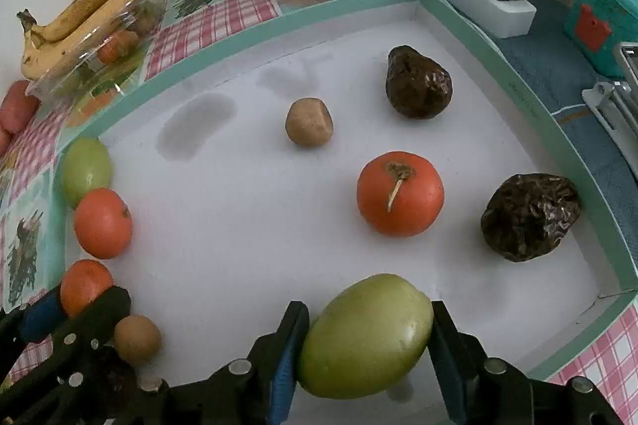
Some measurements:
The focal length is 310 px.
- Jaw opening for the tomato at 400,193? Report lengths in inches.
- about 1.4 inches
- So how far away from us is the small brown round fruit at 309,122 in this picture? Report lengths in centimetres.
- about 13.6 centimetres
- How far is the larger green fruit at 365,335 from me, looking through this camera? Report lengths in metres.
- about 0.086 metres
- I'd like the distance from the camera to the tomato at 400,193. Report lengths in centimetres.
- about 11.1 centimetres
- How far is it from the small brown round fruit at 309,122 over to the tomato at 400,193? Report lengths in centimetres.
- about 6.0 centimetres
